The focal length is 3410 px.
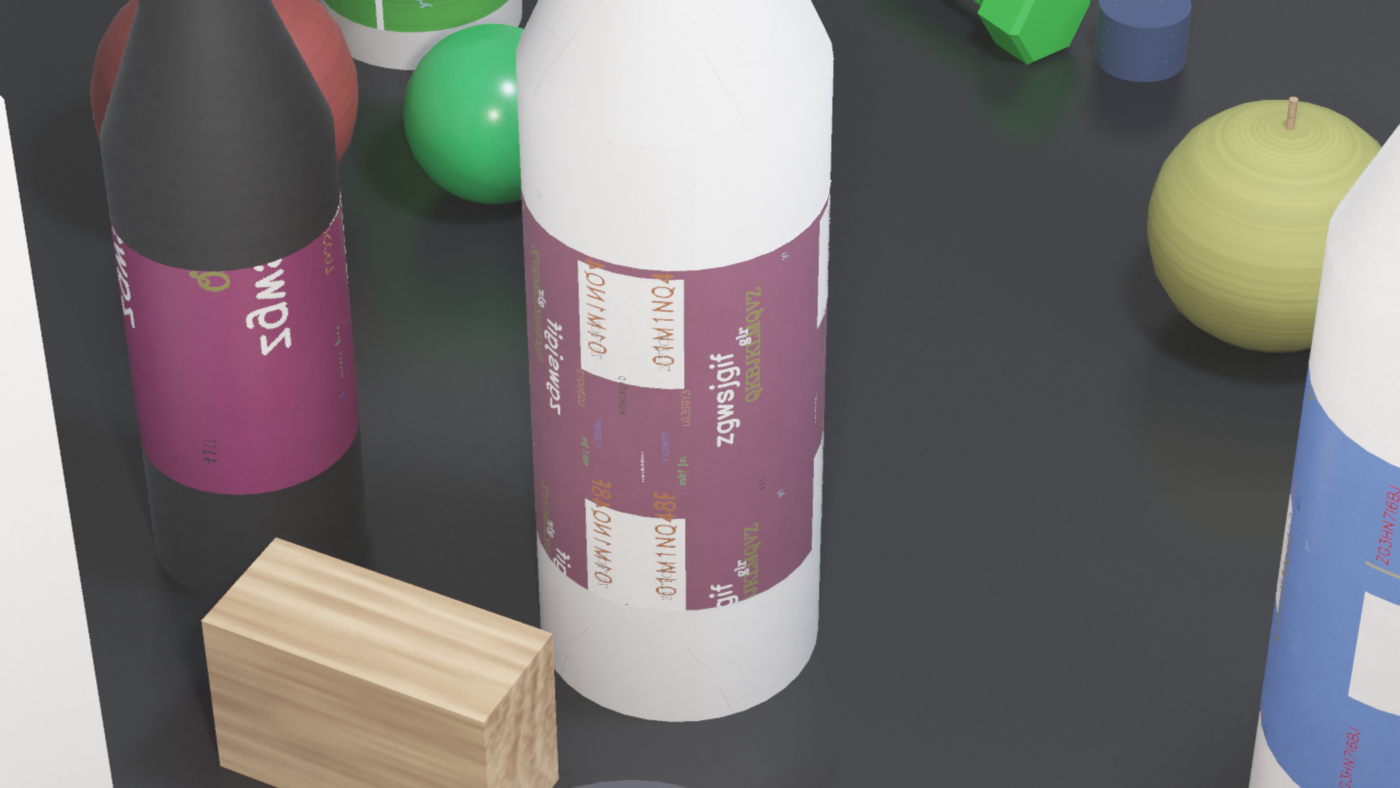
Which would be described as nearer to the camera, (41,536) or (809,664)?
(41,536)

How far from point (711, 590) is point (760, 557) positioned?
1.5 cm

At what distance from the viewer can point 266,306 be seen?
877mm

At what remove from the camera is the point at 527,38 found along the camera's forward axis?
80.9 centimetres

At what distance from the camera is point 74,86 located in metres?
1.137

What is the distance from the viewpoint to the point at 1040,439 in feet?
3.260

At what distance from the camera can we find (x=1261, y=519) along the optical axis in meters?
0.966

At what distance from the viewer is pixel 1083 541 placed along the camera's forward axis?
959 mm

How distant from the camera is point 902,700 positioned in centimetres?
91.0

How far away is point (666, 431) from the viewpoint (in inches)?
33.08

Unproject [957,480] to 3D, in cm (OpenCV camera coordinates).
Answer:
(7.4, 2.5, 97.9)

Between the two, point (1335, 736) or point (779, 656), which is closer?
point (1335, 736)

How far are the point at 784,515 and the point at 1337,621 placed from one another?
0.501ft

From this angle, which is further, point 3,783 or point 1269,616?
point 1269,616

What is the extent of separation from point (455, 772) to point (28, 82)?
38.9 centimetres

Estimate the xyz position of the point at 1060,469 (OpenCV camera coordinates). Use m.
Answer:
(0.104, 0.022, 0.983)

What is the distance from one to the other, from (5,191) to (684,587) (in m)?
0.274
